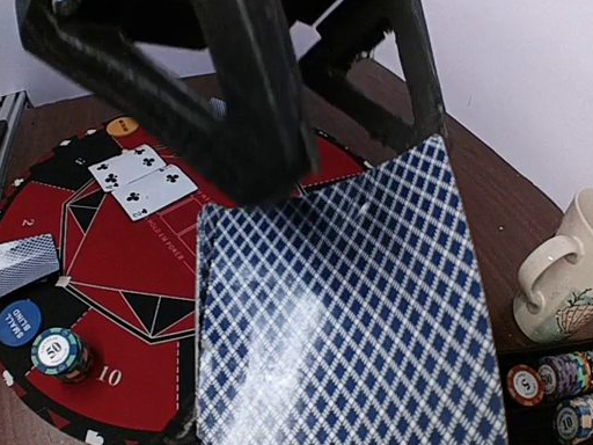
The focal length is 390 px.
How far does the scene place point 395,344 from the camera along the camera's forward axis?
6.5cm

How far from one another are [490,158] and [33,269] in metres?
0.619

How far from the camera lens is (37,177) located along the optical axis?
422 mm

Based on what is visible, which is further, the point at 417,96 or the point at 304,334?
the point at 417,96

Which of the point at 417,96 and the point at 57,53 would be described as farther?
the point at 417,96

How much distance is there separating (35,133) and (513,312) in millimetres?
667

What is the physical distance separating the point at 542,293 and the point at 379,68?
591 mm

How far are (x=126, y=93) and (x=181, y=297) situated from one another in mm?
286

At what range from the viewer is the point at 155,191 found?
42.3 cm

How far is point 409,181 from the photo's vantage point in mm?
81

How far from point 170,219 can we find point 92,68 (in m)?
0.340

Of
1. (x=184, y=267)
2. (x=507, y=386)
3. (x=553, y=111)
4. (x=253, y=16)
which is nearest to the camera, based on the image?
(x=253, y=16)

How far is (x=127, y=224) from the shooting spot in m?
0.386

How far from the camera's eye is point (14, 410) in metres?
0.233

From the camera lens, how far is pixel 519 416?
10.14 inches

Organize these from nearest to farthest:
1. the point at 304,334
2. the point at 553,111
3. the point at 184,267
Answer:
the point at 304,334 < the point at 184,267 < the point at 553,111

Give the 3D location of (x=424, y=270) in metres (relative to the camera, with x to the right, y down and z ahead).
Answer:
(0.023, 0.009, 0.069)

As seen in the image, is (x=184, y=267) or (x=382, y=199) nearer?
(x=382, y=199)

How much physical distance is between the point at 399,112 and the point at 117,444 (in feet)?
1.945

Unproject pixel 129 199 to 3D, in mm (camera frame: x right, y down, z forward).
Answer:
(-186, -24, 410)

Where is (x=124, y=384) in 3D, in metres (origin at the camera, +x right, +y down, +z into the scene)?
(-0.133, 0.127, 0.269)

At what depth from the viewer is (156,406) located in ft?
0.856

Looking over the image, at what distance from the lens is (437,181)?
3.03 inches
